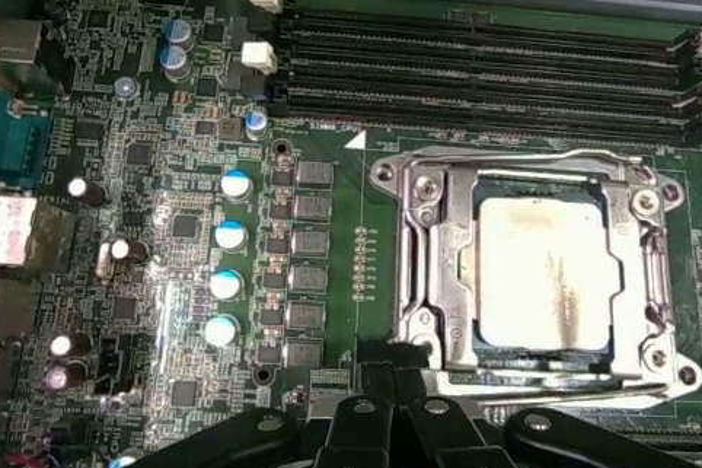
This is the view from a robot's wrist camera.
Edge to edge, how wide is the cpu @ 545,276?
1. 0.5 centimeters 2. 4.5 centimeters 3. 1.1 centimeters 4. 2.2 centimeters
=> 2.
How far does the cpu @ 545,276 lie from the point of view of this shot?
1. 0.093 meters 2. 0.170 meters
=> 2.
